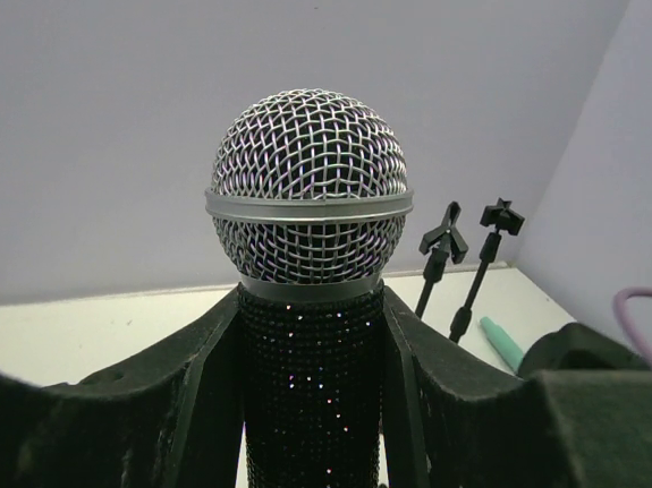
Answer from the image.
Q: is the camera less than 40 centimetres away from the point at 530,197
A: No.
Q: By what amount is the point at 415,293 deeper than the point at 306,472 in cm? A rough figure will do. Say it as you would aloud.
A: Eighty-one centimetres.
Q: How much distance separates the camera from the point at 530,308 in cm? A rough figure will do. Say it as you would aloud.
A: Ninety-five centimetres.
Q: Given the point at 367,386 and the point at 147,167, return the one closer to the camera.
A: The point at 367,386.
